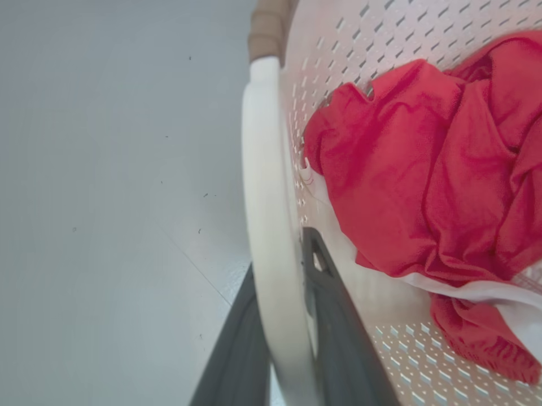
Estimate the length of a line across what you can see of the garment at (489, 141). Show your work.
Physical size ≈ 17.4 cm
Opposite edges: (424, 289), (538, 31)
Size in the image = √((538 - 424)² + (289 - 31)²) = 282 px
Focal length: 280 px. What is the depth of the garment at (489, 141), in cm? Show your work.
Depth = focal length · physical size / size in the image = 280 · 17.4 / 282 = 17.3 cm
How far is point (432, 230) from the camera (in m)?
0.18
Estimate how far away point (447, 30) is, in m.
0.16
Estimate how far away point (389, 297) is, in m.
0.21
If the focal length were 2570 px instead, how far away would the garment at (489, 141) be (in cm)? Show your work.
Depth = focal length · physical size / size in the image = 2570 · 17.4 / 282 = 158.6 cm
